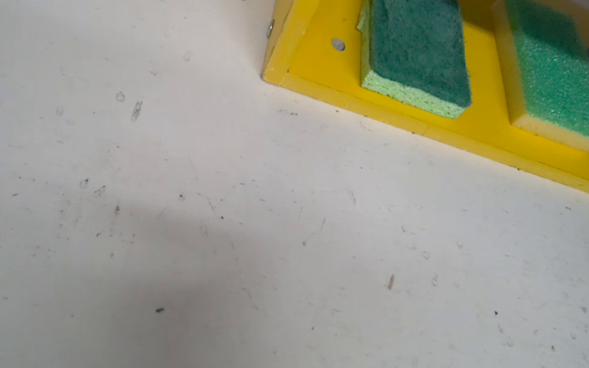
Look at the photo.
[INFO] measured depth of the spot at pixel (92, 281): 16.7 cm.
[INFO] depth gap the spot at pixel (572, 83) vs the spot at pixel (407, 186): 5.1 cm.
[INFO] distance the spot at pixel (588, 307) to the spot at pixel (572, 83): 14.7 cm.
[INFO] distance from camera to the spot at pixel (423, 289): 22.3 cm.
[INFO] farther from viewpoint the spot at pixel (515, 359) vs the spot at pixel (525, 100): The spot at pixel (525, 100).
[INFO] range to the spot at pixel (588, 307): 25.9 cm.
[INFO] d(the spot at pixel (92, 281), the spot at pixel (407, 186)): 17.7 cm.
